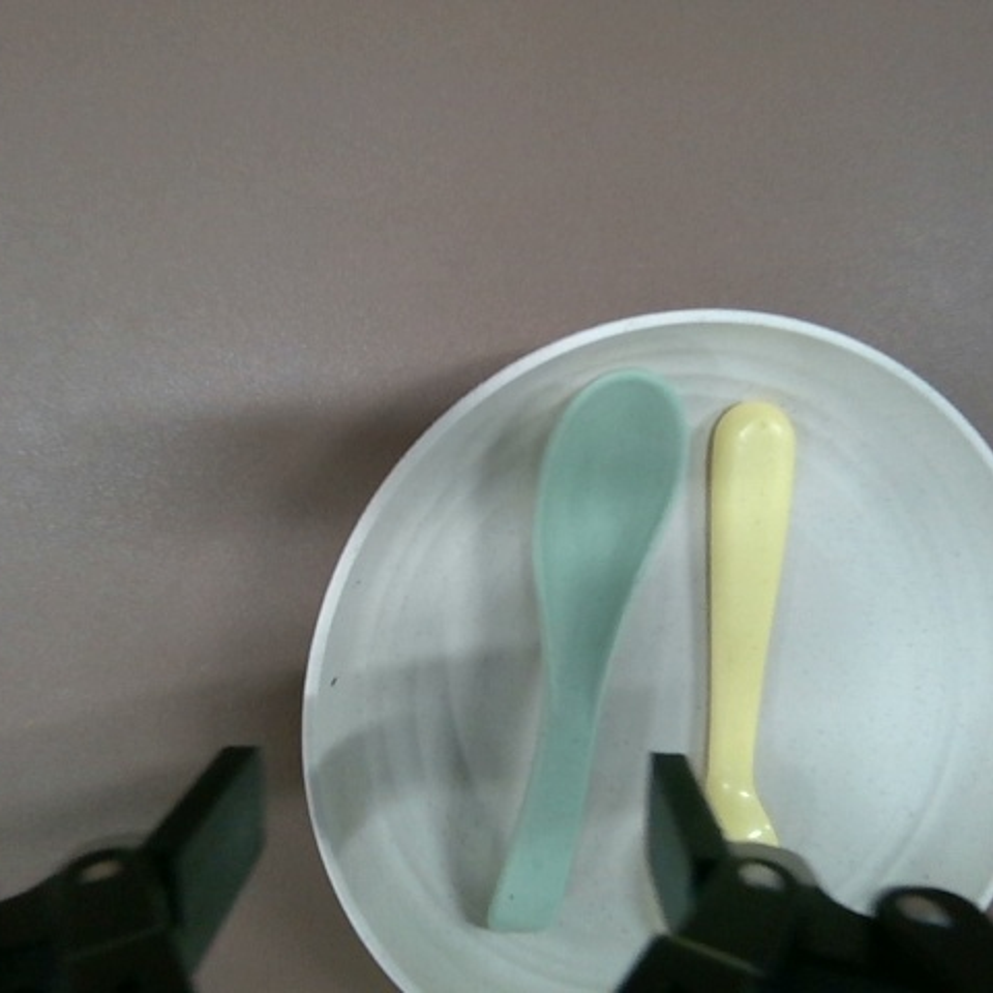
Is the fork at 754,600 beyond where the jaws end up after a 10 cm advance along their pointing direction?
nope
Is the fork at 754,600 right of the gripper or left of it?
right
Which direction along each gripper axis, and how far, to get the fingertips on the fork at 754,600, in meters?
0.078 m to the right, 0.031 m up, 0.057 m forward
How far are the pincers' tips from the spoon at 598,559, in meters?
~0.072 m
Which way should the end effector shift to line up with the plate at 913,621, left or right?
right
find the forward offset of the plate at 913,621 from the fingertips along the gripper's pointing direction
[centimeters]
~7.0 cm
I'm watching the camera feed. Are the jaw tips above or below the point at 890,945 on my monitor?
above
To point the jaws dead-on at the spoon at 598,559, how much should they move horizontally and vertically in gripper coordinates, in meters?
0.034 m to the right, 0.045 m up
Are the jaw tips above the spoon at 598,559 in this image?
nope
